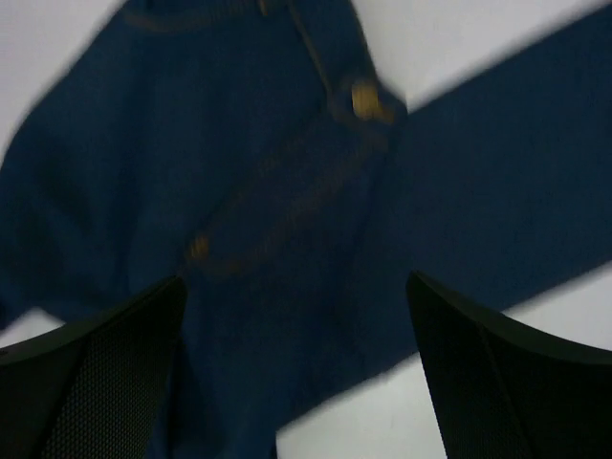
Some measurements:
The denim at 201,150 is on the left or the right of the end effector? Left
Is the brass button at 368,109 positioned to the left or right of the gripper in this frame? Right
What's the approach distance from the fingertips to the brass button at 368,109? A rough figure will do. 0.17 metres
